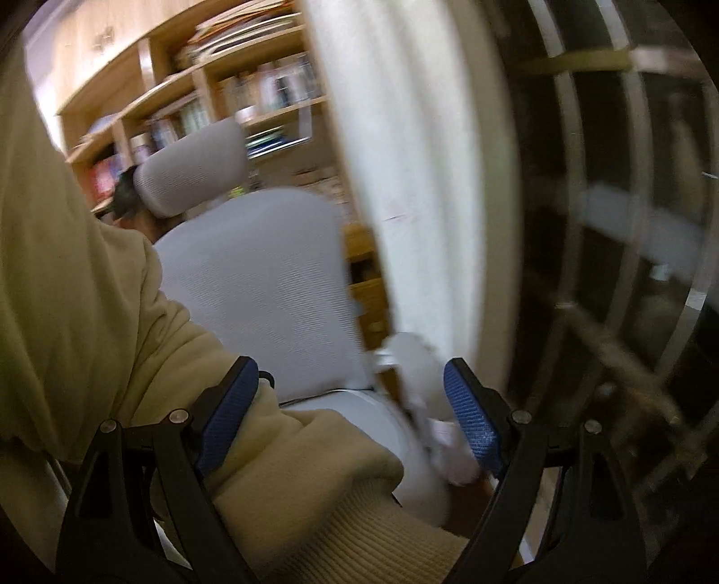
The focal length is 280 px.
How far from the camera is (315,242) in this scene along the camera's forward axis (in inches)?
20.77

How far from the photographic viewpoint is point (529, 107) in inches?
9.65

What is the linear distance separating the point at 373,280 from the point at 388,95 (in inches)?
20.00

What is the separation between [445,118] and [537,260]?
301mm

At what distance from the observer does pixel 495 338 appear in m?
0.270

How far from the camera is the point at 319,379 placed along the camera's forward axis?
2.052 feet

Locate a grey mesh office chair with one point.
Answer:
(255, 287)

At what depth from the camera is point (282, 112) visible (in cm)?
72.9

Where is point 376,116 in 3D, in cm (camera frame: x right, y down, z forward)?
(3.3, -22.3, 31.4)

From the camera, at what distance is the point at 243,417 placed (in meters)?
0.088

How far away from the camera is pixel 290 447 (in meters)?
0.085

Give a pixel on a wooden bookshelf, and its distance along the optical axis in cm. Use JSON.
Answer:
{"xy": [215, 99], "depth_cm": 73.6}

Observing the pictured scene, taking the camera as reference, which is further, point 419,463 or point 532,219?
point 419,463

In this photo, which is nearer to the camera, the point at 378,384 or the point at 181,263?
the point at 181,263

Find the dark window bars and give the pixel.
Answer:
[629,224]

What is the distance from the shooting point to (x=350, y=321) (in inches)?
23.52

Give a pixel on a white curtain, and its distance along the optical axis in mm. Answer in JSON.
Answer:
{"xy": [404, 179], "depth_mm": 322}

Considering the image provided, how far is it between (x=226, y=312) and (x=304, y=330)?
0.172 meters

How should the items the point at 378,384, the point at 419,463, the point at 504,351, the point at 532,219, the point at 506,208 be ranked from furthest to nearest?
the point at 378,384 > the point at 419,463 > the point at 532,219 > the point at 504,351 > the point at 506,208

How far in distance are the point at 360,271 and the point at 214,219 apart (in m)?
0.402

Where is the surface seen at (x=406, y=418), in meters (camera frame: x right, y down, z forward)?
(0.136, 0.328, 0.609)

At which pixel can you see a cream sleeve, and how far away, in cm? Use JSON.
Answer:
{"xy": [292, 449], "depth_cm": 8.5}
